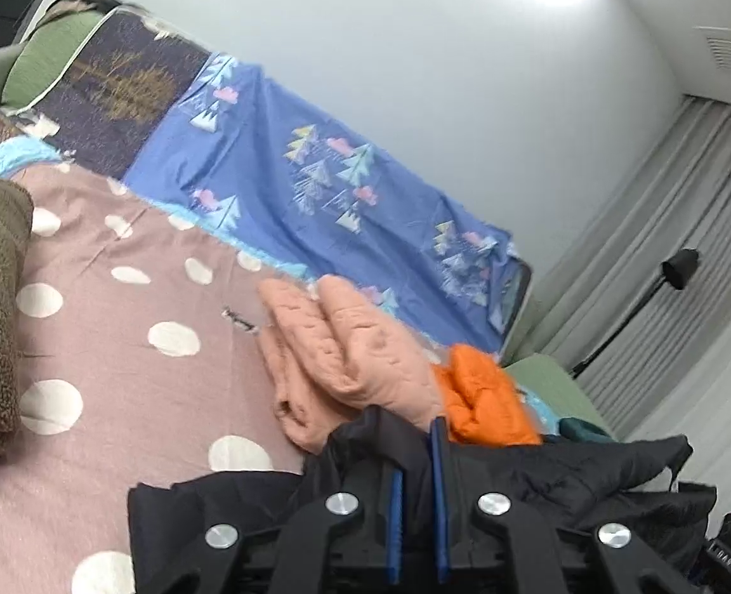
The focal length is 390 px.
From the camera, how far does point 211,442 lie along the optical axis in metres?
0.354

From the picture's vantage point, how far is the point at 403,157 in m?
1.406

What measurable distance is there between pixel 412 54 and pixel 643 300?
1367 millimetres

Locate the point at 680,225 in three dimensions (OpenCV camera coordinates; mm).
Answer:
(1384, -359, 1304)

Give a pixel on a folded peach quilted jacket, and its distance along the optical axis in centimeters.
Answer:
(344, 350), 42.0 centimeters

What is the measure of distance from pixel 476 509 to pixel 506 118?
1681mm

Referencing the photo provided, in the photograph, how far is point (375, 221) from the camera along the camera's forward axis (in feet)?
4.266

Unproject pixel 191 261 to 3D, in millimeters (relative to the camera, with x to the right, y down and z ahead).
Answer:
(-360, -77, 748)

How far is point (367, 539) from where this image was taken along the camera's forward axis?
0.071m

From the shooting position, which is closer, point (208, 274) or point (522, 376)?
point (208, 274)

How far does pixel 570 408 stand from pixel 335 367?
121.5cm

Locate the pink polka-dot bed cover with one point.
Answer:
(115, 369)

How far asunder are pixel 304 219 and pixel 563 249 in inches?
52.90

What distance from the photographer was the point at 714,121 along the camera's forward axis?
127.2 centimetres

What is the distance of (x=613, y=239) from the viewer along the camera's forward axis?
1.617 m

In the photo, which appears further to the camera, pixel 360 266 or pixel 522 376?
pixel 522 376

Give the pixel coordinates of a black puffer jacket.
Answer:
[572, 471]

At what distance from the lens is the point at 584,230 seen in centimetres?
179.3

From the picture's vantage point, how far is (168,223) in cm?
80.3

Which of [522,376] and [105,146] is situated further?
[522,376]
